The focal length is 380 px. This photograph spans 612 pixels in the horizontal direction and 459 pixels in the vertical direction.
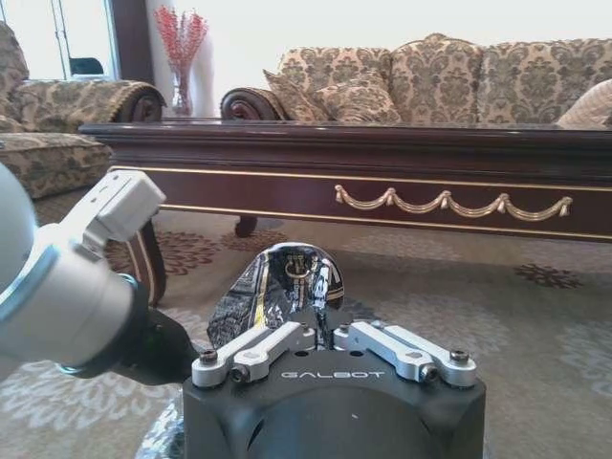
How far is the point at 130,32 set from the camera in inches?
106.31

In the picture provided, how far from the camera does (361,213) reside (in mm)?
813

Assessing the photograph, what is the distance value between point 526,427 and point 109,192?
2.527ft

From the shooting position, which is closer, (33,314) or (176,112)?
(33,314)

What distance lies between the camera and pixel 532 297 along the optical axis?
112.7cm

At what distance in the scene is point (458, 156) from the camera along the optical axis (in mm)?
724

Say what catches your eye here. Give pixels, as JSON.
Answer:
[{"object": "dark shiny crumpled wrapper", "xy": [282, 282]}]

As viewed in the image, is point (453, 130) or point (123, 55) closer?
point (453, 130)

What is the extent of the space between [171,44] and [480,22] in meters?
2.10

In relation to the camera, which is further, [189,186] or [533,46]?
[533,46]

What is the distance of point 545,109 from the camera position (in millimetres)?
2085

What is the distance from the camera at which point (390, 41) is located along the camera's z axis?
2521 millimetres

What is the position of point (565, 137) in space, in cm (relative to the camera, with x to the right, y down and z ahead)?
(46.0, -16.6, 64.7)

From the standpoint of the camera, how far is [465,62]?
7.248 feet

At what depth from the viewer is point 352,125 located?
762 millimetres

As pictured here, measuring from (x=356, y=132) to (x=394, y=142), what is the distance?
7.7cm

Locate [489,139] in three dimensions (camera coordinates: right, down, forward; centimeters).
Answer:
(34.3, -17.0, 68.1)

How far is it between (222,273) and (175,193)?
1.477 feet
